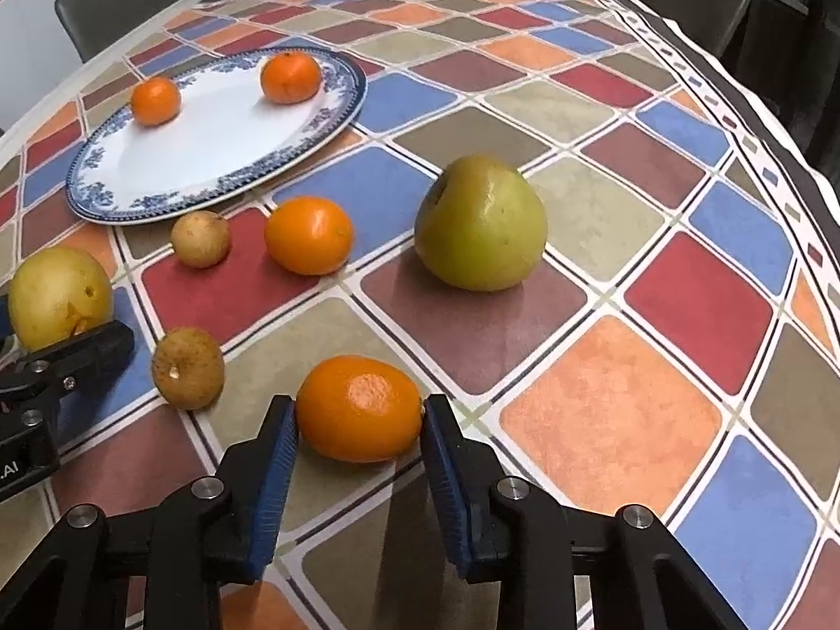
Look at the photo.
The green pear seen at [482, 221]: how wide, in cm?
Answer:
~4.6 cm
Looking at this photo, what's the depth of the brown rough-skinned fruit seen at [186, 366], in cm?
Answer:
~13.2 cm
